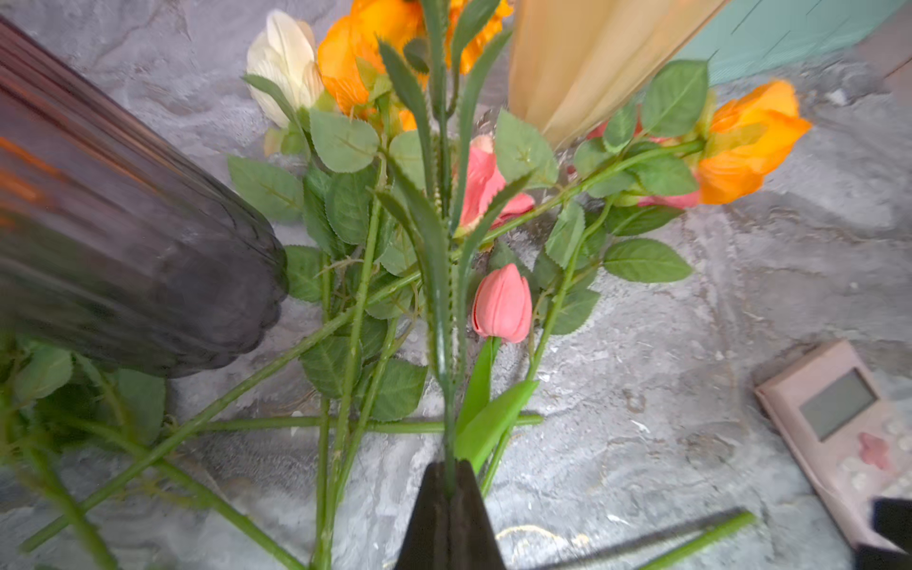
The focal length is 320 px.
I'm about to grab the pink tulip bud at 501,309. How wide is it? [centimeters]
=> around 3 cm
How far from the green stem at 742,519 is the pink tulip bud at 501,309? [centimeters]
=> around 19 cm
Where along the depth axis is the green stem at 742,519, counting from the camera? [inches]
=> around 8 in
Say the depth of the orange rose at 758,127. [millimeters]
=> around 200 mm
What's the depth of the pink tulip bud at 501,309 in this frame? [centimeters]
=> around 18 cm
